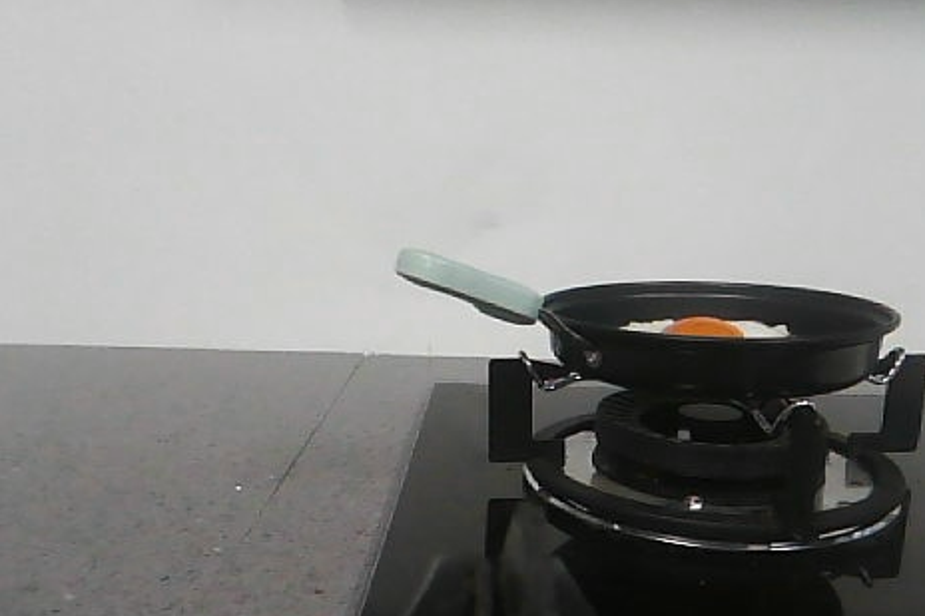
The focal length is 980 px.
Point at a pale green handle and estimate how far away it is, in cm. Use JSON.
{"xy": [503, 298], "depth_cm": 39.8}
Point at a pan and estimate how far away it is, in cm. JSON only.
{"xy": [832, 347], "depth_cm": 39.1}
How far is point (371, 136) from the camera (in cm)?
70.7
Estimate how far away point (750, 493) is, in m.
0.425
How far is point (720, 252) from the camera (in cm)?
72.9
